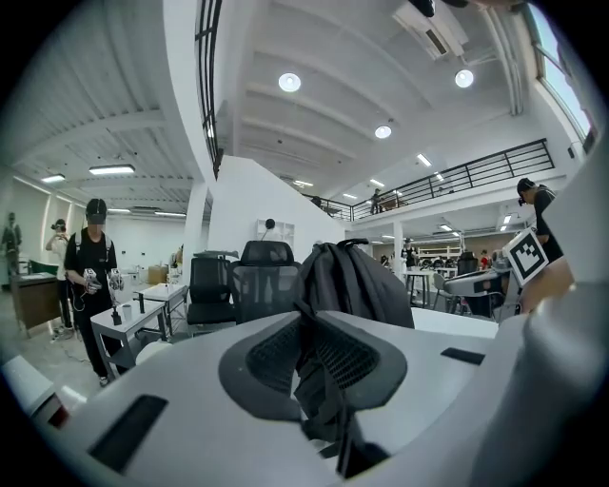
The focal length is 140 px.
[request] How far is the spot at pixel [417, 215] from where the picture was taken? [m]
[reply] In this image, the depth of the spot at pixel [417, 215] is roughly 3.80 meters.
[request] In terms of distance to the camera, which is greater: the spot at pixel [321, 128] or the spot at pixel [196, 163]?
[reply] When the spot at pixel [321, 128] and the spot at pixel [196, 163] are compared by camera distance, the farther is the spot at pixel [321, 128].
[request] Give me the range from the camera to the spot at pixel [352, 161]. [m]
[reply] In camera coordinates, the spot at pixel [352, 161] has a depth of 6.00 meters.
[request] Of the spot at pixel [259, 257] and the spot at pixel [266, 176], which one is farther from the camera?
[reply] Comparing the spot at pixel [259, 257] and the spot at pixel [266, 176], the more distant object is the spot at pixel [266, 176].
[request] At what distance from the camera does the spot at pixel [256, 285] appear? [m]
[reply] The camera sees the spot at pixel [256, 285] at a depth of 0.82 meters.
